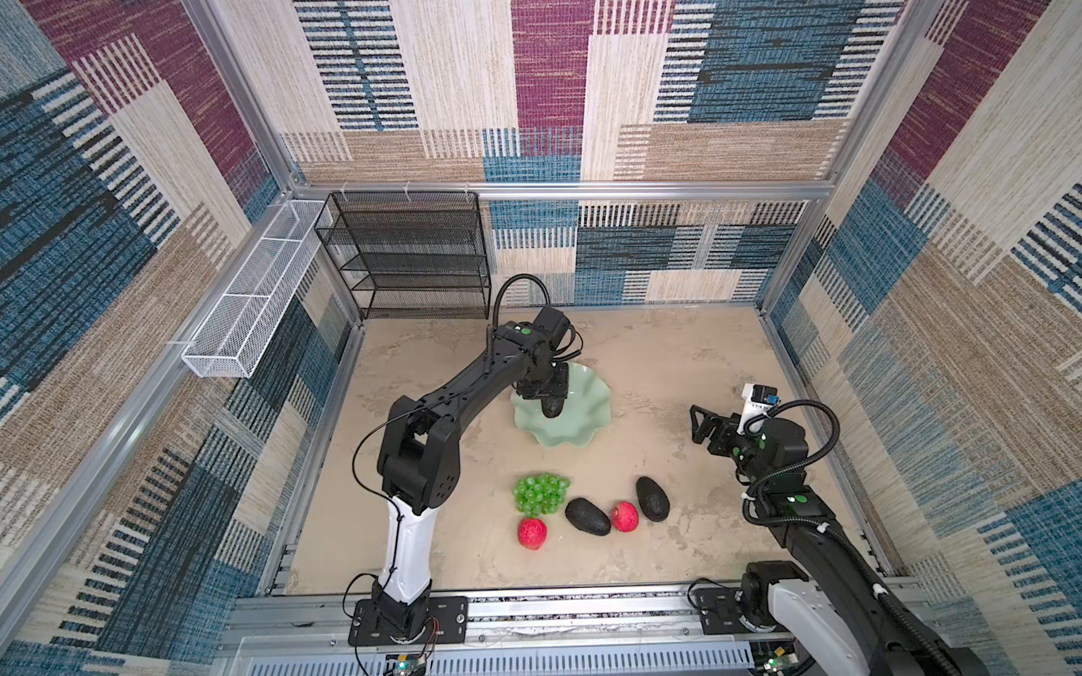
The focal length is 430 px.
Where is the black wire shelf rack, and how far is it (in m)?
(421, 254), 1.123 m
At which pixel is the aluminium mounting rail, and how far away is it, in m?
(643, 615), 0.769 m
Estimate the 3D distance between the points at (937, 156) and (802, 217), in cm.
34.2
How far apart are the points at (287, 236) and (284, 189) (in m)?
0.111
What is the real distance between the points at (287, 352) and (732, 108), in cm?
106.5
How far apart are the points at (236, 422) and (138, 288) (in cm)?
28.6
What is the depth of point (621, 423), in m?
0.990
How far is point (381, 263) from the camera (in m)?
1.140
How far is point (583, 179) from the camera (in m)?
0.972
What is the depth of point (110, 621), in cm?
55.3
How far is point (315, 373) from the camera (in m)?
1.059
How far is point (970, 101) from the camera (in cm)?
65.8
